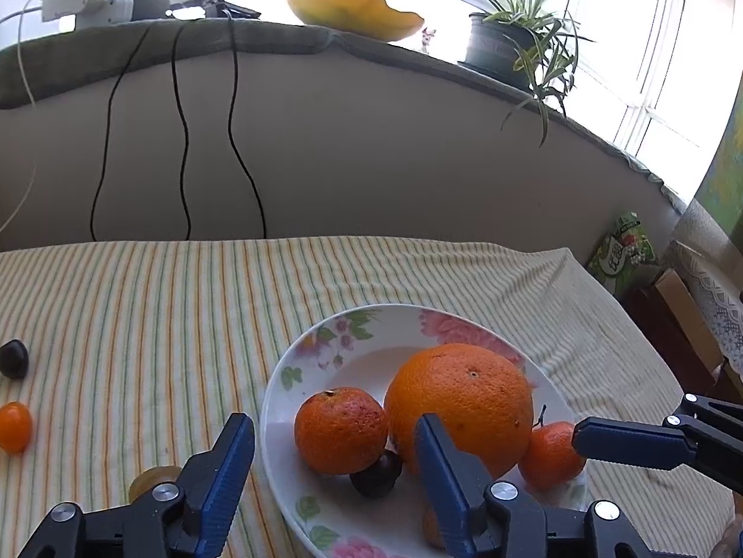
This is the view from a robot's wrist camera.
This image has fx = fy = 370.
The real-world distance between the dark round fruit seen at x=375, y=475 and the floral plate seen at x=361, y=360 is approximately 7.4 cm.
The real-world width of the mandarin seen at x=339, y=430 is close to 3.7 cm.
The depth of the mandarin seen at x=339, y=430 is 13.3 cm.
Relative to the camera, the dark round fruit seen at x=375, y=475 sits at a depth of 15.0 cm.
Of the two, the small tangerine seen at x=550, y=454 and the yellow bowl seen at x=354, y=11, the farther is the yellow bowl.
